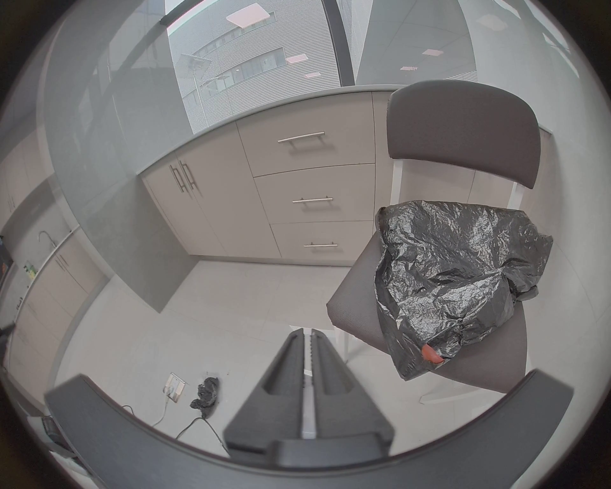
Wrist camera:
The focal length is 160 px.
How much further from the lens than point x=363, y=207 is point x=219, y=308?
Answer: 9.0 inches
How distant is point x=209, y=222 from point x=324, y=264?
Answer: 27.0 inches
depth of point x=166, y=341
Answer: 26.2 inches
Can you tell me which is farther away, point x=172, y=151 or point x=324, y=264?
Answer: Point x=324, y=264
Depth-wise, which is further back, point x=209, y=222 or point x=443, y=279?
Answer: Point x=209, y=222
